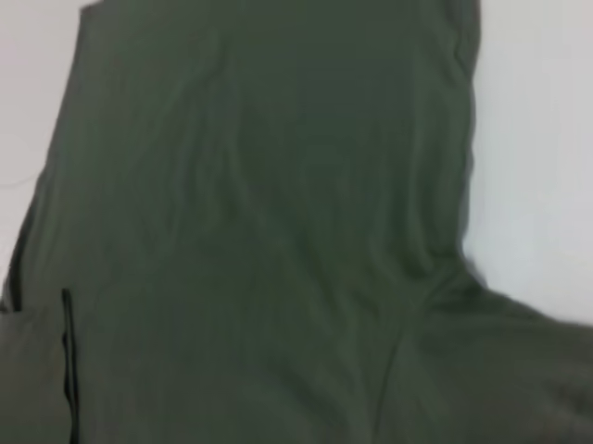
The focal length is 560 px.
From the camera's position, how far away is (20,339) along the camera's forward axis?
1.784 feet

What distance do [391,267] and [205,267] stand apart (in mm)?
161

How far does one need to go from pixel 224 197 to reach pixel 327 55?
136mm

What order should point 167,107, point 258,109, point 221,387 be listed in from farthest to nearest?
point 167,107, point 258,109, point 221,387

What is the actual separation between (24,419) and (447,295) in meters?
0.40

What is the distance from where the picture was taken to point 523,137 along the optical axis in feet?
1.03

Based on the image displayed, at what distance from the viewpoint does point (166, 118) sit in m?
0.54

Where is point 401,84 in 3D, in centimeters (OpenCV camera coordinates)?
(6.7, -9.3, 37.8)

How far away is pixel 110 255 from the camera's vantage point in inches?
20.09

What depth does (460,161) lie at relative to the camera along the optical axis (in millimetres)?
330

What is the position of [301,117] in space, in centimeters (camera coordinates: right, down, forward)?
(0.0, -8.1, 42.6)

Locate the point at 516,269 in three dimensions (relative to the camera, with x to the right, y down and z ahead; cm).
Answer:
(11.0, 2.4, 29.1)

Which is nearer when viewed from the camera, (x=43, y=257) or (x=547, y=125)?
(x=547, y=125)

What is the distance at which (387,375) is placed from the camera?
309mm

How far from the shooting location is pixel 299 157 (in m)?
0.41

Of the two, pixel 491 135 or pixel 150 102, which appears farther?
pixel 150 102

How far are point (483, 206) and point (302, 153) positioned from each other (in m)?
0.15

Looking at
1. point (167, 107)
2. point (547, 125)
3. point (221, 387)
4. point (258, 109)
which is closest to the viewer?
point (547, 125)

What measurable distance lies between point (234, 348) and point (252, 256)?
0.215ft

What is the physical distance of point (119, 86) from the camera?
61.3 centimetres

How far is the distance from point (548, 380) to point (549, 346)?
1.6cm

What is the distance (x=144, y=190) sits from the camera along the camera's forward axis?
517 mm

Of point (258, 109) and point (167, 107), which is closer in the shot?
point (258, 109)
